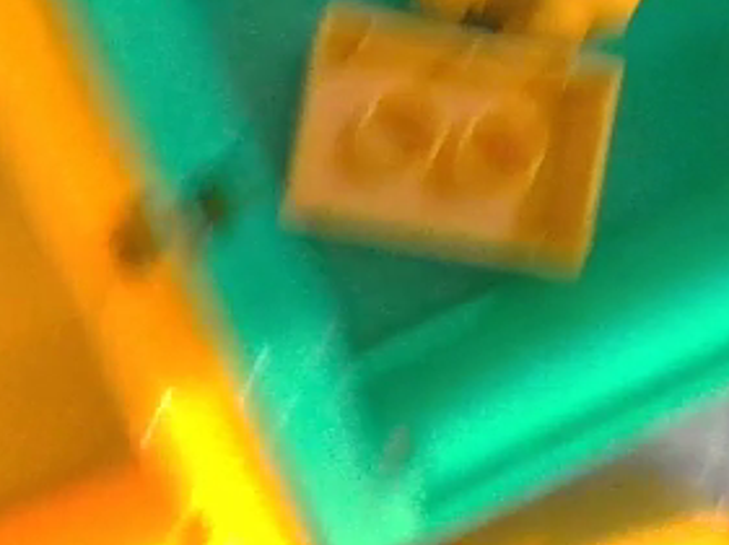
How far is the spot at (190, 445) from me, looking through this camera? Looks like 4.4 inches.
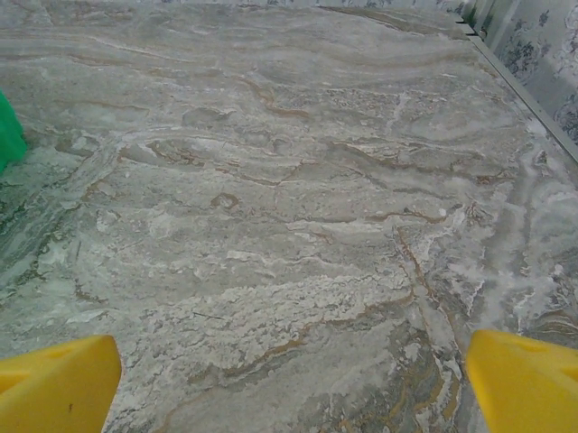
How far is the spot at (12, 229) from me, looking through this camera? Looks like 7.0 inches.
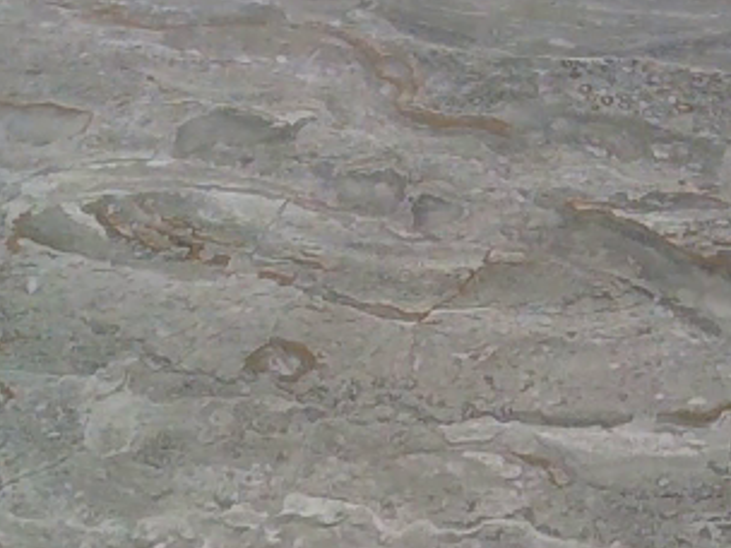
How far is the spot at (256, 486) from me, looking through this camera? Looks like 6.9 inches.
